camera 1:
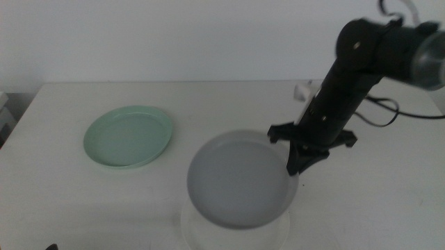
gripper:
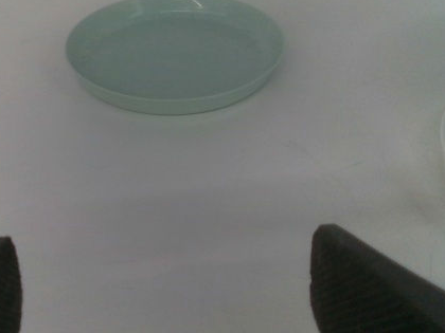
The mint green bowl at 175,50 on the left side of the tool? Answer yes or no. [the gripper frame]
No
